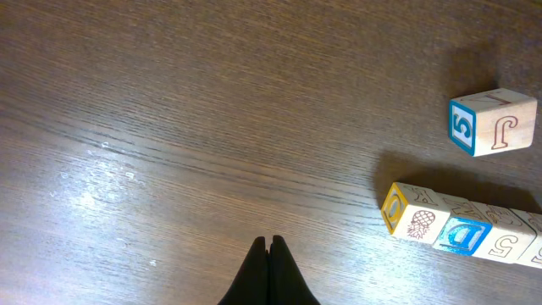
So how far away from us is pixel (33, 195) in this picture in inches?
9.6 inches
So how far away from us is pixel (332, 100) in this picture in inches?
7.4 inches
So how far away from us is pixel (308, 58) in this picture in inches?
7.0 inches
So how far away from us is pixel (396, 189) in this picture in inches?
7.9 inches
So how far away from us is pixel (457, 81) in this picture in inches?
6.9 inches
